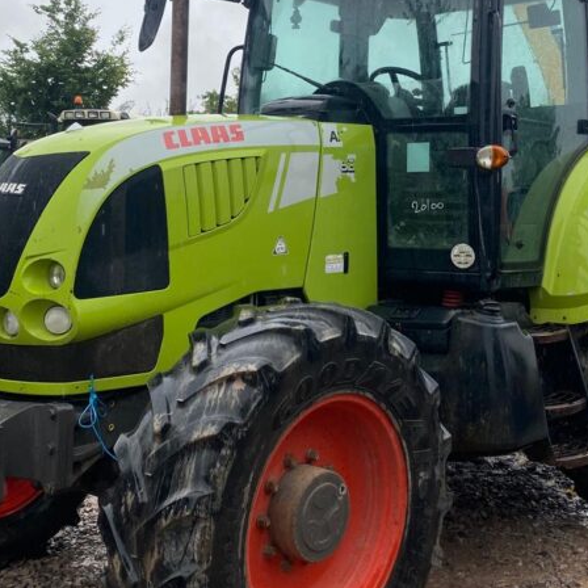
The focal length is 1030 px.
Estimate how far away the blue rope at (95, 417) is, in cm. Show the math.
Endpoints: (91, 379), (113, 459)
Actual size ≈ 25.6 cm
Size in the image = √((113 − 91)² + (459 − 379)²) = 83 px
Depth = focal length × actual size ÷ size in the image = 1030 × 25.6 ÷ 83 = 317.7 cm
